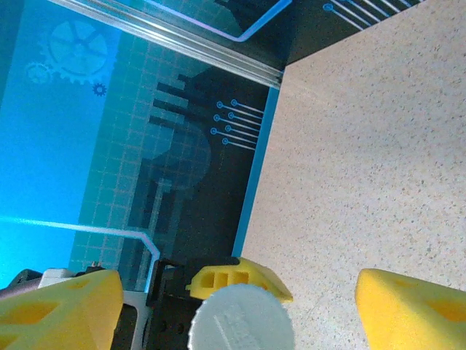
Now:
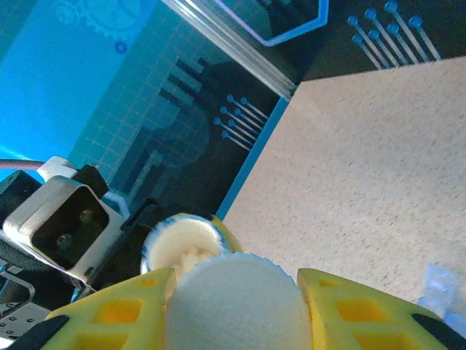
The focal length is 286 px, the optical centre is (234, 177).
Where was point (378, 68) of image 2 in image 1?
[361, 29]
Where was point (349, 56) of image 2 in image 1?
[325, 26]
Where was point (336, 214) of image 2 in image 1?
[358, 194]
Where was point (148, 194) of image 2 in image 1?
[168, 221]
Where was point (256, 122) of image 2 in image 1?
[253, 119]
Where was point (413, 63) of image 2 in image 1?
[395, 12]
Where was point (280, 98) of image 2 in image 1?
[270, 88]
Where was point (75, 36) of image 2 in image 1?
[53, 93]
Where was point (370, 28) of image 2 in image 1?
out of view
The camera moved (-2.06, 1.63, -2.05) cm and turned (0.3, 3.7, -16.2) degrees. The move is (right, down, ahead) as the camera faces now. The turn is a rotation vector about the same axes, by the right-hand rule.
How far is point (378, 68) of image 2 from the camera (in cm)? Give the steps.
In image 1: (361, 29)
Lens distortion: small
Without the rotation = (361, 29) rotated by (-0.3, -3.7, 16.2) degrees = (374, 73)
Parallax in y = 73 - 68 = 5 px, too small to triangulate
Estimated depth: about 55.7 cm
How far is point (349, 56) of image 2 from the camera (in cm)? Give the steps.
In image 1: (325, 26)
Lens distortion: small
Without the rotation = (325, 26) rotated by (-0.3, -3.7, 16.2) degrees = (342, 59)
Parallax in x = 342 - 349 = -7 px, too small to triangulate
Estimated depth: about 57.6 cm
